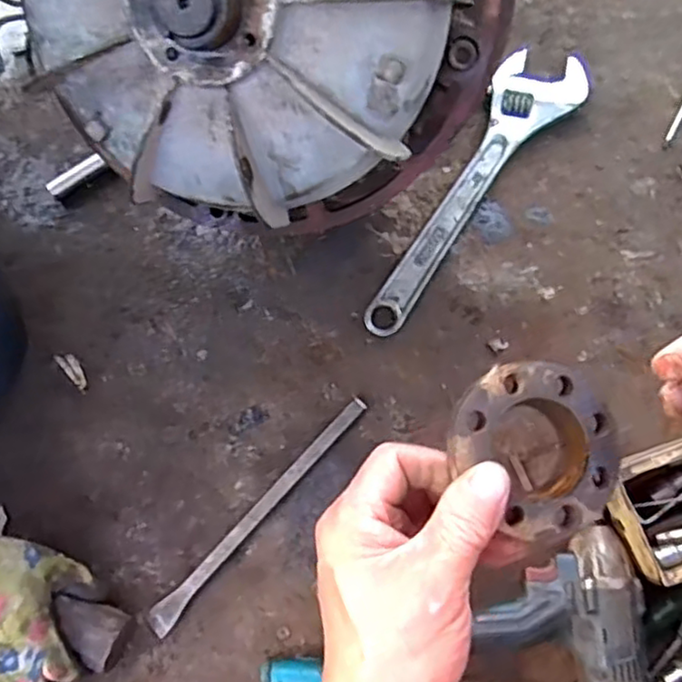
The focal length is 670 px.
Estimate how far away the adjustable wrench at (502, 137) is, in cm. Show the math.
Edge pixels: (580, 58), (364, 325)
Real size across the line of sight ≈ 36.1 cm
Apparent size = √((580 − 364)² + (325 − 58)²) = 343 px
Depth = focal length × real size ÷ apparent size = 670 × 36.1 ÷ 343 = 70.5 cm
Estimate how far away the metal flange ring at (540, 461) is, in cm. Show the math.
Edge pixels: (535, 360), (535, 542)
Real size across the line of sight ≈ 8.2 cm
Apparent size = 542 − 360 = 182 px
Depth = focal length × real size ÷ apparent size = 670 × 8.2 ÷ 182 = 30.2 cm
